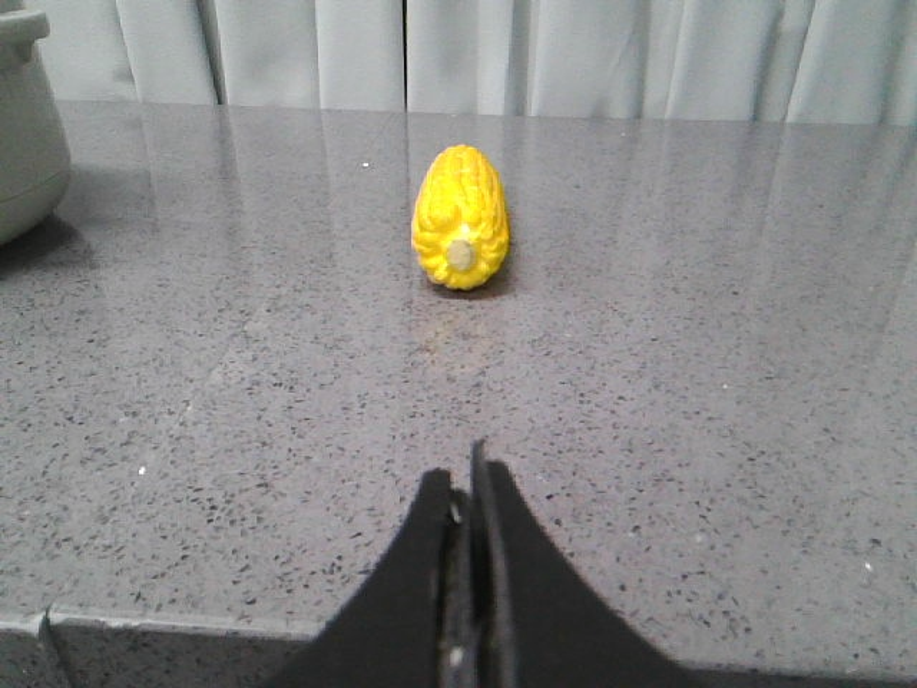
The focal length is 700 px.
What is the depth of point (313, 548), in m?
0.207
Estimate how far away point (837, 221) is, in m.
0.463
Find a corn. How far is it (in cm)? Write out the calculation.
Pixel: (460, 218)
Edge pixels: (413, 217), (509, 217)
Size in the image = 509 - 413 = 96 px
True size ≈ 4.9 cm
Depth = focal length * true size / size in the image = 700 * 4.9 / 96 = 35.7 cm
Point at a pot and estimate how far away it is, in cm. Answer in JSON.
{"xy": [25, 128], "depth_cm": 36.4}
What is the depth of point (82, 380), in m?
0.283
